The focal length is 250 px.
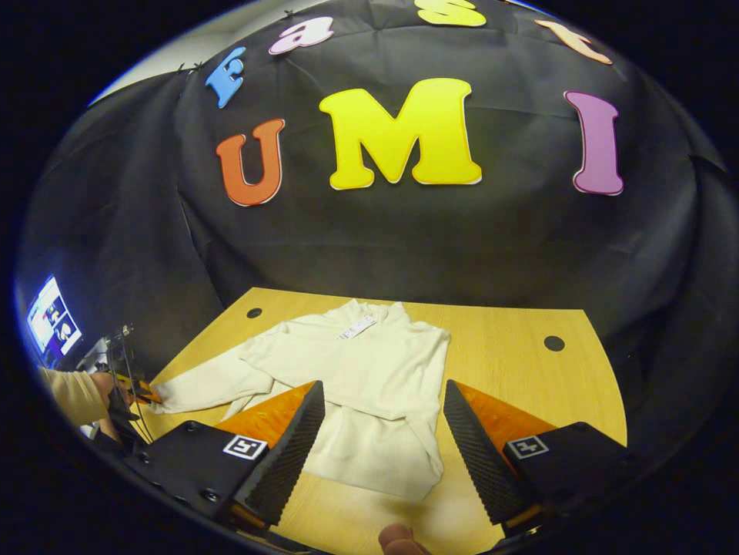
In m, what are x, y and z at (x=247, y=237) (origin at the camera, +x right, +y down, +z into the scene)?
(-0.438, -0.165, 0.797)

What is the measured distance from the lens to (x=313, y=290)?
0.827 metres

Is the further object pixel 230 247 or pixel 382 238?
pixel 230 247

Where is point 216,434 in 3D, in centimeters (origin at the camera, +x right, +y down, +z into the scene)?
(-6.2, 6.9, 6.4)

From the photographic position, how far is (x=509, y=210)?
0.488 meters

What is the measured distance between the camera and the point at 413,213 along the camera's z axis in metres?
0.574

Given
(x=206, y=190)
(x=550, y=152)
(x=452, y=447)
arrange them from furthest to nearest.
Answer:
(x=206, y=190)
(x=550, y=152)
(x=452, y=447)

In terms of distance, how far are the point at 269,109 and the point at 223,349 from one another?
0.806 meters

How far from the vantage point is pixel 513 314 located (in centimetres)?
59.1

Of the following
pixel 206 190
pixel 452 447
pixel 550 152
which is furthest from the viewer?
pixel 206 190

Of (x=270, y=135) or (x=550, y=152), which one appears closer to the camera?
(x=550, y=152)

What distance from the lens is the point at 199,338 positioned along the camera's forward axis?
0.644 m

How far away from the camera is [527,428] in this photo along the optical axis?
72 mm

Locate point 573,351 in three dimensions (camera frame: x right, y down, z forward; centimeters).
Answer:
(48.4, 19.8, 41.1)

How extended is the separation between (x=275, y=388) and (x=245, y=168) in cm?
72.2

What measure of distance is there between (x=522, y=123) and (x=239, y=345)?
94.9cm

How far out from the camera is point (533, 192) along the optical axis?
0.442m

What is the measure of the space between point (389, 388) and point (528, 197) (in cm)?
55.9

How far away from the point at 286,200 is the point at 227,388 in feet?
1.940

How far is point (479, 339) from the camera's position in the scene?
0.525 meters

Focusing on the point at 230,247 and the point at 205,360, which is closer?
the point at 205,360

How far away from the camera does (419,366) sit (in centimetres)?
47.1

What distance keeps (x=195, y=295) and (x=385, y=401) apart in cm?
94.6
